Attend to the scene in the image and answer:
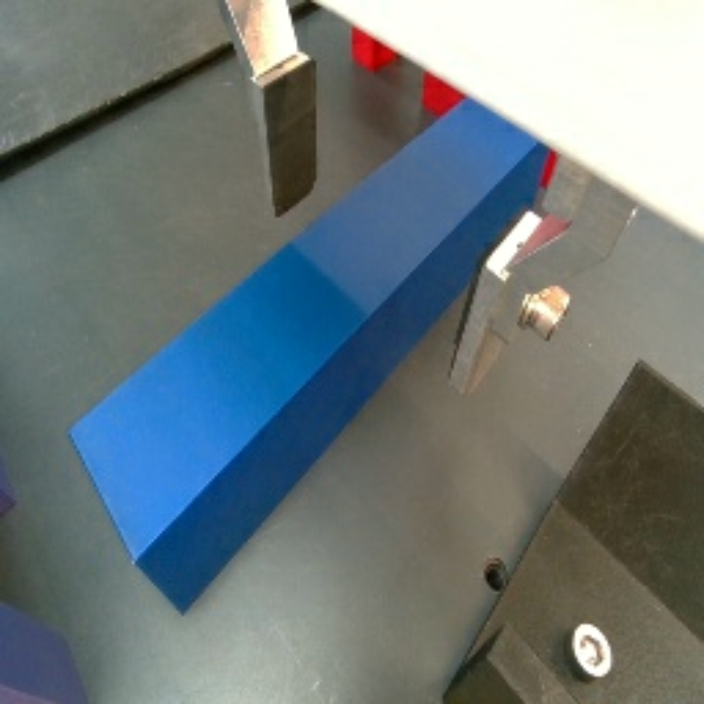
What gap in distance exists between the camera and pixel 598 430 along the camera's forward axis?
0.13m

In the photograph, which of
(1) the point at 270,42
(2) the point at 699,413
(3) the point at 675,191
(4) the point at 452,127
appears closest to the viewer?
(3) the point at 675,191

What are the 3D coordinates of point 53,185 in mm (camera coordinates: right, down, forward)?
(-153, -67, 224)

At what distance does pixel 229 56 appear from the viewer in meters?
0.29

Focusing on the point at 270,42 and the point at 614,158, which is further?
the point at 270,42

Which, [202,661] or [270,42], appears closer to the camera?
[202,661]

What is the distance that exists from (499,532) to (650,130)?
10.4 centimetres

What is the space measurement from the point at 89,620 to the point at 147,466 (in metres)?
0.05

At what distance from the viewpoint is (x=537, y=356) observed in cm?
17.0

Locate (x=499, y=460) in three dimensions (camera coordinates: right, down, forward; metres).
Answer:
(0.054, 0.028, 0.149)

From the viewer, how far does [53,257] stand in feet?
0.65

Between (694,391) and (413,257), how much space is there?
117 mm

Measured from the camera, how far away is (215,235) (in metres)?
0.20

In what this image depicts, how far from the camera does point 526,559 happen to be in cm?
12.6

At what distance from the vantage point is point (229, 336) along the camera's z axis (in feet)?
0.42

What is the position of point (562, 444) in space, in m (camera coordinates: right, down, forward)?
(0.078, 0.024, 0.152)

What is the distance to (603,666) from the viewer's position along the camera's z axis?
0.11 meters

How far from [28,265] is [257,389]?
5.83 inches

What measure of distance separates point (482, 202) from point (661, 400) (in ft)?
0.25

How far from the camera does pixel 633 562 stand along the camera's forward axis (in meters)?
0.12

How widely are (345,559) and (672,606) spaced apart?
0.304 ft

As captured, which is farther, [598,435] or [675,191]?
[598,435]

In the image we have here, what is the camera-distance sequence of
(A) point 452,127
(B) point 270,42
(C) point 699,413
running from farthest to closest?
(A) point 452,127
(B) point 270,42
(C) point 699,413
